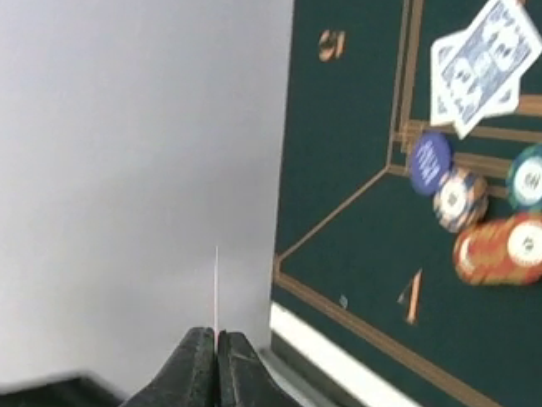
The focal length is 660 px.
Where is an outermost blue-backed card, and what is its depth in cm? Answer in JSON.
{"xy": [501, 47], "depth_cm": 44.7}
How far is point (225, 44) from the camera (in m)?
0.755
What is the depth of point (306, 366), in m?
0.734
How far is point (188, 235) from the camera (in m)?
0.790
